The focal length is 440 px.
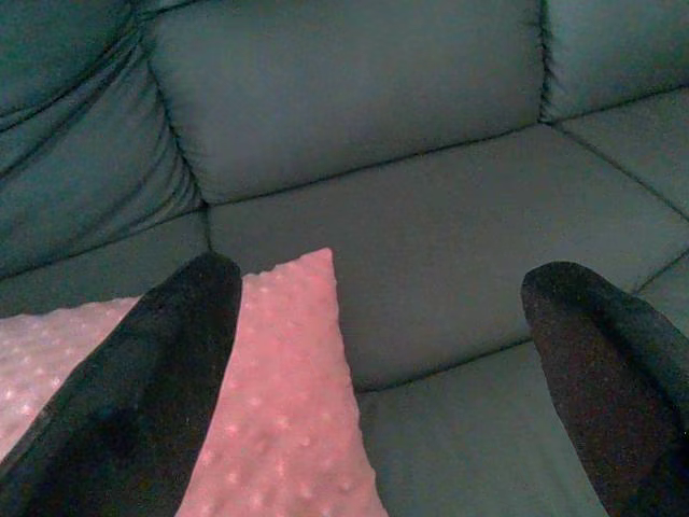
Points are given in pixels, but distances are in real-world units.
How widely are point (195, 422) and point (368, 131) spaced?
0.532m

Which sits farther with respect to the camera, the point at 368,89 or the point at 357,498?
the point at 368,89

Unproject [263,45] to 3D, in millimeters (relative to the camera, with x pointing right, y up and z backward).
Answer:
(-97, 248, -513)

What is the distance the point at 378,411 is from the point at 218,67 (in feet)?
1.389

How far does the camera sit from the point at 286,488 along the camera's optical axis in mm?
251

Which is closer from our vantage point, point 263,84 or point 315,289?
point 315,289

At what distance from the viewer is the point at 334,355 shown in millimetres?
305

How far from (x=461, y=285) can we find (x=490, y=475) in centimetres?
18.4

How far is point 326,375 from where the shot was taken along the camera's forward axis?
29.3cm

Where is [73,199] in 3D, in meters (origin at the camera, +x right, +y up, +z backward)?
(-0.311, 0.063, -0.495)

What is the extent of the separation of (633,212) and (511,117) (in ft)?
0.728

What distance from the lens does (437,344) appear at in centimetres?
42.8

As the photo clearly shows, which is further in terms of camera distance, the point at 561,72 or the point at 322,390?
the point at 561,72

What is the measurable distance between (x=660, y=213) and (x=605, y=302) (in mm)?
551

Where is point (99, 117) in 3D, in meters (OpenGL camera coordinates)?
(-0.280, 0.156, -0.492)

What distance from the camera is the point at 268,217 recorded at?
551mm

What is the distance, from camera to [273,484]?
0.822 feet

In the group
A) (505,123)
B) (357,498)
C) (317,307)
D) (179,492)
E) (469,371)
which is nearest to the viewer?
(179,492)

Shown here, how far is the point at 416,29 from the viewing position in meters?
0.548

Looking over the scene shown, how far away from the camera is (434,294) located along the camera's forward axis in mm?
453

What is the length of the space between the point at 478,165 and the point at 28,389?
21.32 inches

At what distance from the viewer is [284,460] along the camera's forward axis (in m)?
0.256

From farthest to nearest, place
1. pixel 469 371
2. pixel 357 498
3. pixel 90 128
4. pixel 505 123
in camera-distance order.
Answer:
pixel 505 123, pixel 90 128, pixel 469 371, pixel 357 498
